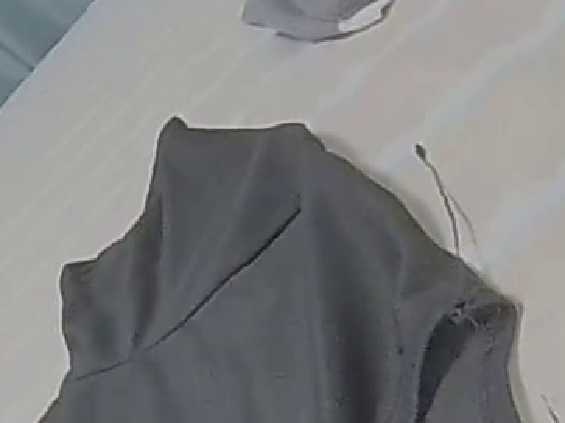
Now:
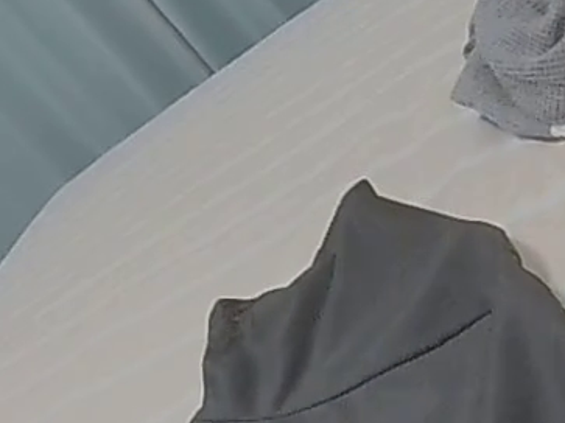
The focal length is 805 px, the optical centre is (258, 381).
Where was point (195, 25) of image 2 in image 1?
[5, 26]
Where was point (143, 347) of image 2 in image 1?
[10, 334]
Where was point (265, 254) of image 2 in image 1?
[104, 214]
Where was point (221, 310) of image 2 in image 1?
[69, 275]
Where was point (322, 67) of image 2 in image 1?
[133, 32]
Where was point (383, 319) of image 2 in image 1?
[214, 237]
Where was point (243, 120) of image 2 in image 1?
[68, 102]
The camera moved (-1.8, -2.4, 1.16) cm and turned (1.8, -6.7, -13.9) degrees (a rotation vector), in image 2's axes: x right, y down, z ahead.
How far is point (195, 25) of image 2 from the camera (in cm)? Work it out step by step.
Match in image 1: (5, 26)
Lens distortion: too large to triangulate
Depth ≈ 165.0 cm
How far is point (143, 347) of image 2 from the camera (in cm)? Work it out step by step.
Match in image 1: (10, 334)
Lens distortion: too large to triangulate
Depth ≈ 56.3 cm
